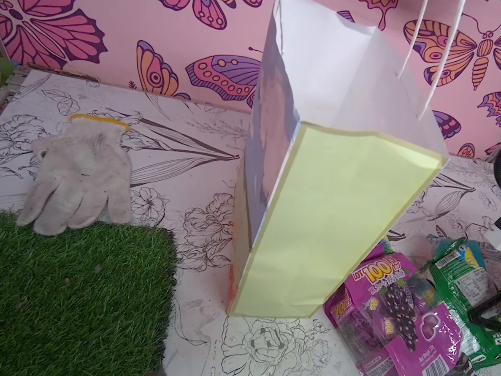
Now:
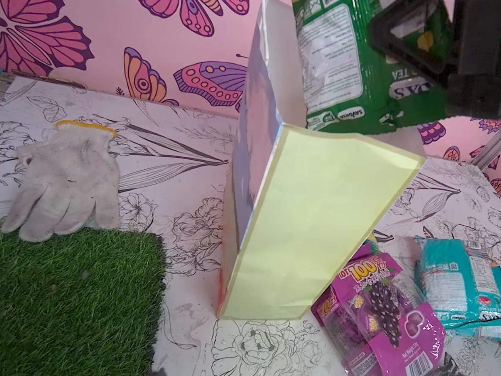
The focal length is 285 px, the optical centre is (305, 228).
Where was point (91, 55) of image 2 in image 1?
[104, 49]
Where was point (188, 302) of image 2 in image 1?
[198, 298]
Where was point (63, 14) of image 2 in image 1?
[77, 6]
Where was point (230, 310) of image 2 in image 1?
[240, 307]
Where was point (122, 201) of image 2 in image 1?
[134, 196]
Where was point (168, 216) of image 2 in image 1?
[179, 212]
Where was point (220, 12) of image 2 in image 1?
[233, 5]
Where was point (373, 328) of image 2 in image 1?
[389, 331]
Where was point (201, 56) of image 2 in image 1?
[214, 50]
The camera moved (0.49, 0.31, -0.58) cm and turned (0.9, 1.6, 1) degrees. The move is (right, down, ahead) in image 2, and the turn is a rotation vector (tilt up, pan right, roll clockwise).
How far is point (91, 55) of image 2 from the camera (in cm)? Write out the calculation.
In image 1: (104, 49)
Lens distortion: small, but non-square pixels can throw off triangulation
Depth ≈ 50.0 cm
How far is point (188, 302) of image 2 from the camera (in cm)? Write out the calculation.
In image 1: (198, 298)
Lens distortion: small
With the camera's turn undone = (198, 298) rotated by (-0.9, -1.6, -1) degrees = (190, 306)
Shift in y = 306 - 302 = 4 px, too small to triangulate
Depth ≈ 35.4 cm
